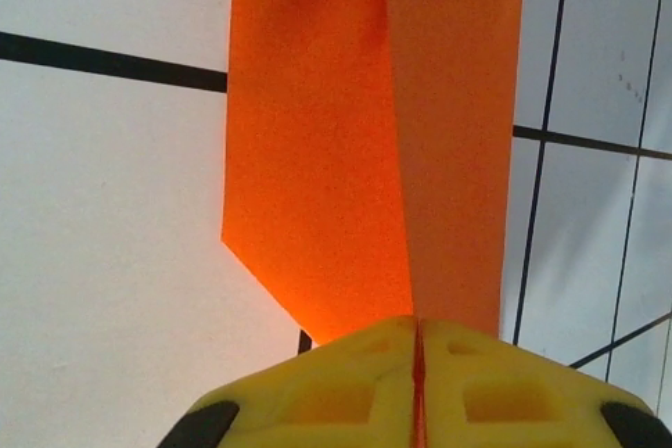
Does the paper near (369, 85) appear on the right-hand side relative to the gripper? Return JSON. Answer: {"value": false}
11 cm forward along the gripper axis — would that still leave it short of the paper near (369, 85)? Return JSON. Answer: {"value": false}
